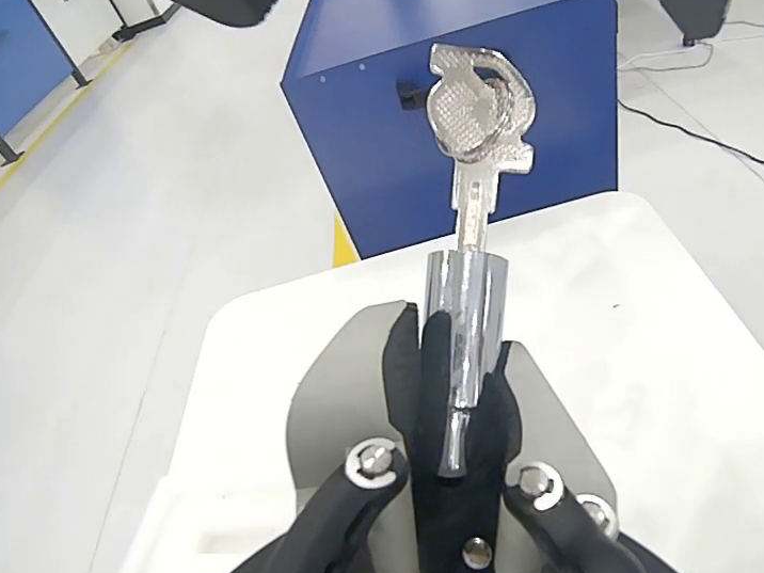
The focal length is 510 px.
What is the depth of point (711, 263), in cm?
139.7
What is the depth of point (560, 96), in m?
0.644
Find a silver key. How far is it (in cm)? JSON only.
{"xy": [476, 116], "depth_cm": 12.2}
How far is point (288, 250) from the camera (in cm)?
187.9
